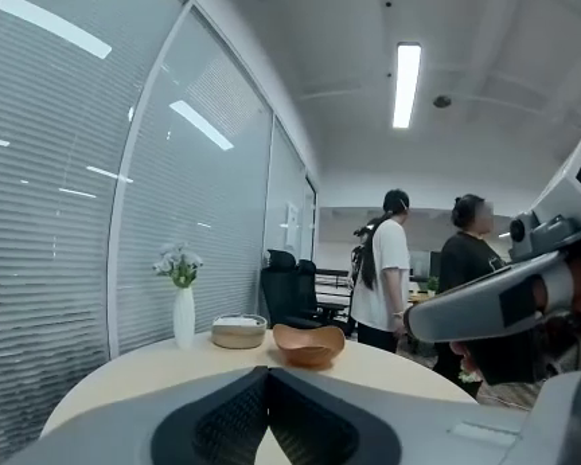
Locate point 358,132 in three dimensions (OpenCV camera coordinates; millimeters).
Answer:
(1272, -1883, 3690)

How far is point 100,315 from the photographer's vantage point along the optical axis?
1.416 feet

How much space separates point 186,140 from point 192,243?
47.2 cm

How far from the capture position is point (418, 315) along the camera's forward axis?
4.67 inches

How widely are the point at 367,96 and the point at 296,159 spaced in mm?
1579

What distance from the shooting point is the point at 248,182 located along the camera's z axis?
4.431 feet

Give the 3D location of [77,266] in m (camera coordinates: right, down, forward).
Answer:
(-0.599, 0.069, 0.390)

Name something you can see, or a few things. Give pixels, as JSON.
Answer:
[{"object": "brown wooden bowl", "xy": [307, 343]}]

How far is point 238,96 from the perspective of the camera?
1228mm

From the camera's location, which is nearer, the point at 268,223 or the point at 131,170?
the point at 131,170

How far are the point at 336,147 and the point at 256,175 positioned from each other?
9.370 feet

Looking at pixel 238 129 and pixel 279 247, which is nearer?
pixel 238 129

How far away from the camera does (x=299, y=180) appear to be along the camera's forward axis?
8.418ft

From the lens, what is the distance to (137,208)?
0.601 m

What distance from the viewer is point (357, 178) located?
3.623m

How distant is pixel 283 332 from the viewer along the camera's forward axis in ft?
2.105

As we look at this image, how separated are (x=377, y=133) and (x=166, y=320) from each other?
13.801ft

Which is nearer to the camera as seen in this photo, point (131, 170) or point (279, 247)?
point (131, 170)
